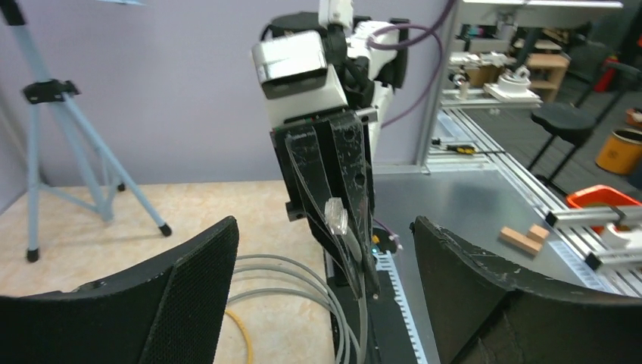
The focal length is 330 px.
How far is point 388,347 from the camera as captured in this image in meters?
0.488

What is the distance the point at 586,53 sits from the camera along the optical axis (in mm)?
3742

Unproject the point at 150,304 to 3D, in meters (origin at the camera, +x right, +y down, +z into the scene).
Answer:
(-0.040, 0.028, 0.074)

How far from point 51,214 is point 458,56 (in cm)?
132.9

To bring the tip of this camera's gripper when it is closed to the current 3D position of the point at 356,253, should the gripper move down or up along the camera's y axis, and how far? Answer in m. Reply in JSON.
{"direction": "down", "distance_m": 0.030}

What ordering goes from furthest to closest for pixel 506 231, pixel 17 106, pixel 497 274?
pixel 17 106 → pixel 506 231 → pixel 497 274

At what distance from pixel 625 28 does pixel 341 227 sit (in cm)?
447.8

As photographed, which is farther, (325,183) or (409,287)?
(409,287)

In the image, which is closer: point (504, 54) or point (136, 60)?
point (136, 60)

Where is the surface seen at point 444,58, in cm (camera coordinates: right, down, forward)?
(27.6, -28.9, 76.3)

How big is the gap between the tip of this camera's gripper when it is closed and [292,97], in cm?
11.2

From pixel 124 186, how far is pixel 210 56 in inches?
15.26

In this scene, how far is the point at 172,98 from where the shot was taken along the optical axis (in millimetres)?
768

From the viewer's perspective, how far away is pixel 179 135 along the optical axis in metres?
0.819

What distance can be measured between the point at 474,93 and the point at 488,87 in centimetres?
6.1

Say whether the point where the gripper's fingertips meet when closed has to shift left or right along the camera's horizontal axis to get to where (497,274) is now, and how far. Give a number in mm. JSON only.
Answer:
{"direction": "right", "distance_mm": 44}

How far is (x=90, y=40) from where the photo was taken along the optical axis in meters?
0.686

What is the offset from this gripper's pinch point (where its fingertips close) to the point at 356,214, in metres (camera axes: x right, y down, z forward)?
(0.022, 0.004, 0.081)

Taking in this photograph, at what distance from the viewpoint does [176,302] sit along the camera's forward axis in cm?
8.6

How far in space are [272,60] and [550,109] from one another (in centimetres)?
214.8

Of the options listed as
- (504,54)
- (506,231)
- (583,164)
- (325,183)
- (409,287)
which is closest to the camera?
(325,183)

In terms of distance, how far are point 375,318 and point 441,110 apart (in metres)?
0.965

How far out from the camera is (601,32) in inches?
136.20

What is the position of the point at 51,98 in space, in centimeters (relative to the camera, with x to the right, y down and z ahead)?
(-44.1, -13.5, 52.0)

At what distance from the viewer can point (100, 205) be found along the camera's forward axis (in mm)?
671

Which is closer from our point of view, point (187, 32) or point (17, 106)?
point (187, 32)

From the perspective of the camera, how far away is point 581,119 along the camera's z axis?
172.8cm
